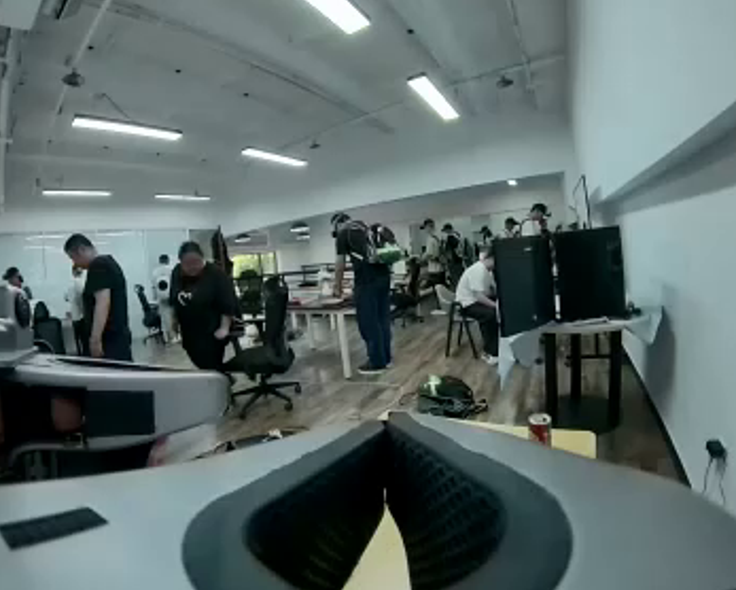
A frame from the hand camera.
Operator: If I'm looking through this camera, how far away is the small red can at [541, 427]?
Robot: 2.1 feet
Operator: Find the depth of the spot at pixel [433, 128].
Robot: 15.5 feet
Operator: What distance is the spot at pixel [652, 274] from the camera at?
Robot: 5.3 feet
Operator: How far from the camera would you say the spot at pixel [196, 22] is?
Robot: 6.9 feet
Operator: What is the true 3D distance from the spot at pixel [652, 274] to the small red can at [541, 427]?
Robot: 5.8 feet
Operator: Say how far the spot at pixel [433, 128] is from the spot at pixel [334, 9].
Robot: 11.5 feet
